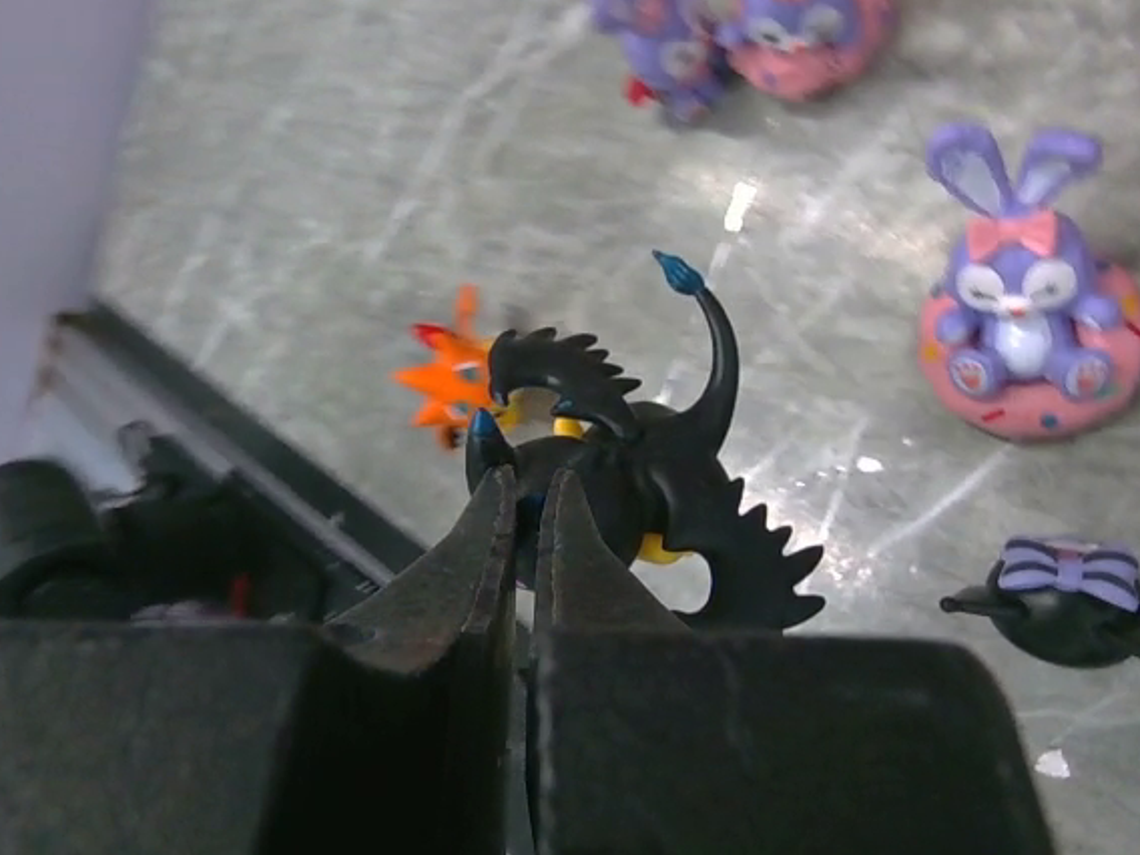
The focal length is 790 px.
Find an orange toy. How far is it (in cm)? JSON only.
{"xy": [452, 380], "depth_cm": 31.4}
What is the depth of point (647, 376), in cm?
33.1
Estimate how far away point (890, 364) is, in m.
0.275
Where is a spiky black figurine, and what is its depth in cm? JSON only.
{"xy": [649, 466], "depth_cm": 16.7}
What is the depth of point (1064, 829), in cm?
24.1
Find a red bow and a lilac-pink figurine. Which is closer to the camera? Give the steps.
Red bow: pixel (1032, 233), depth: about 20.5 cm
Lilac-pink figurine: pixel (1036, 326), depth: about 22.6 cm
Compare the depths: 20.5 < 22.6
Closer to the camera: red bow
